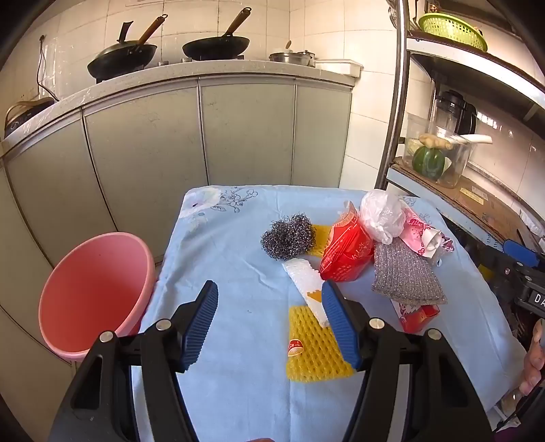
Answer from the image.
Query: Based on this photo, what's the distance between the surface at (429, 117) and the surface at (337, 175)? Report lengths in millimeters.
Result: 662 millimeters.
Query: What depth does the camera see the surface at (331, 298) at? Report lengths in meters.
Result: 0.102 meters.
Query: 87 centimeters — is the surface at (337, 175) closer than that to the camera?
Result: No.
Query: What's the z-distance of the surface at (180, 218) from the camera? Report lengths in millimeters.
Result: 340 millimeters.
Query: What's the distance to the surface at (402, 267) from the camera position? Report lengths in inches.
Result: 7.8 inches.
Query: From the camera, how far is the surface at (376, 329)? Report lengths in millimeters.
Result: 69 millimeters.
